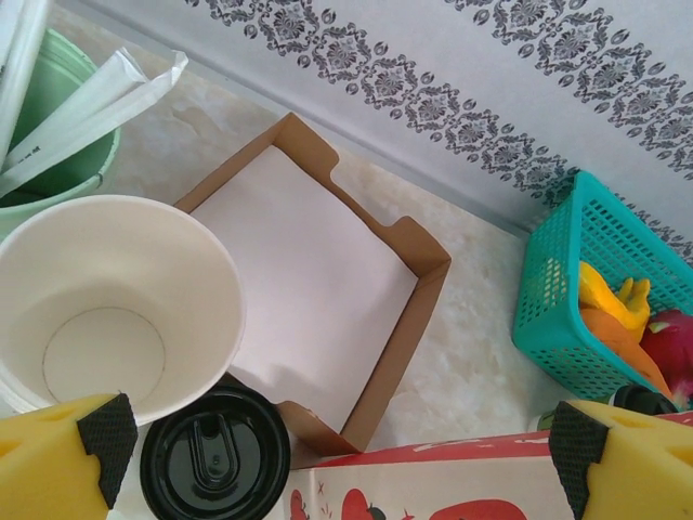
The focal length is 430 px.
To tow the open paper cup farther from the loose black lid, which way should the robot drag it, right or left?
Left.

Suppose the open paper cup gets nudged to the right in the picture; would it end up more centred?
Yes.

If the gripper moved left, as seen from its wrist camera, would that carry it toward the loose black lid?
Yes.

If you rotated this photo by 180 degrees, would the open paper cup be the lower of the two, compared with the loose black lid?
Yes.

